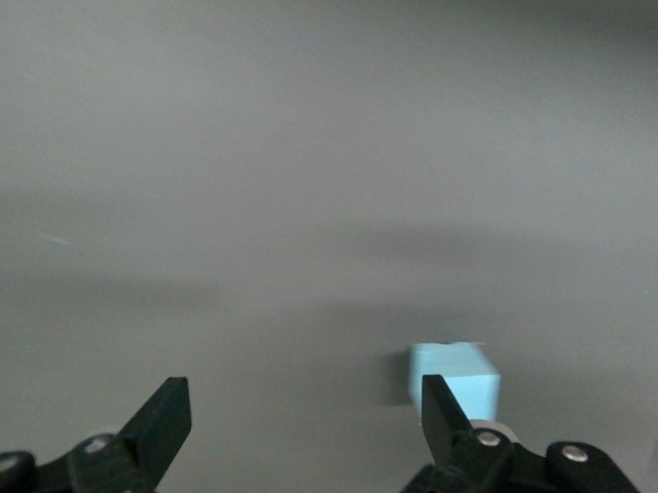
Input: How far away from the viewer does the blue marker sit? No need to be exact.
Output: The camera can't see the blue marker from here.
